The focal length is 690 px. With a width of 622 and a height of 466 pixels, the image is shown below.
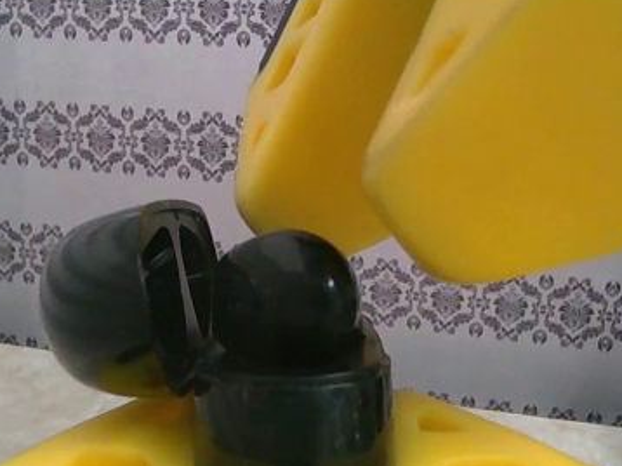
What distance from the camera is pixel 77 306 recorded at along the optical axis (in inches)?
2.66

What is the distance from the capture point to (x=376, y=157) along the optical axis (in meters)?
0.064

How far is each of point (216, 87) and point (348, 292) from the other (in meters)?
0.604

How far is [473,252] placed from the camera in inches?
2.45

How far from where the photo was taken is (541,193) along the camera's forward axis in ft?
0.189

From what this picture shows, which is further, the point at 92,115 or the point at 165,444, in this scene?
the point at 92,115

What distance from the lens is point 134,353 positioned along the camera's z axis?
6.7 centimetres

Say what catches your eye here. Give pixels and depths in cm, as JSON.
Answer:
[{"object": "black charging case", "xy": [280, 432], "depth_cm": 6.2}]

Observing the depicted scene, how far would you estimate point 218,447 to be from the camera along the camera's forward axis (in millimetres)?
65

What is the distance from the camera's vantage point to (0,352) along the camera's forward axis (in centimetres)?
67.5

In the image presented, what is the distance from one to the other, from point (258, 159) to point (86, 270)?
36 millimetres

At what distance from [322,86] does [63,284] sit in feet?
0.160

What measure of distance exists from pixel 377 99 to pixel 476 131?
1.94 inches

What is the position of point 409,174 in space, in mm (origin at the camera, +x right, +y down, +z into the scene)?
(9, -5, 60)

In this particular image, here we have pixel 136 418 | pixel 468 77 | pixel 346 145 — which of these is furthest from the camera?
pixel 346 145

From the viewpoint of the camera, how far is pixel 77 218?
71.7 cm

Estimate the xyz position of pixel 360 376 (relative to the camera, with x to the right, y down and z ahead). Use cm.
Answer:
(0.4, 1.3, 6.4)

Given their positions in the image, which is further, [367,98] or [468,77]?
[367,98]
